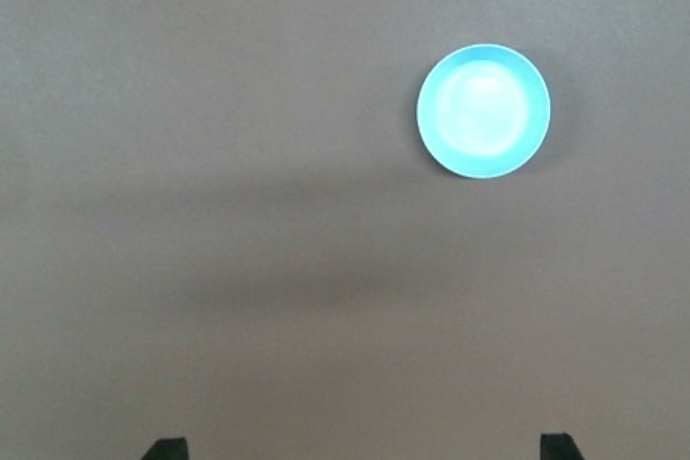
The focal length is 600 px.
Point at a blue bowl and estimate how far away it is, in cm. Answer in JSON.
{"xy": [484, 102], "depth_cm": 56.5}
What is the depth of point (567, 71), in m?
0.560
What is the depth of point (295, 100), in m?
0.587
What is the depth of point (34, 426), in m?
0.699
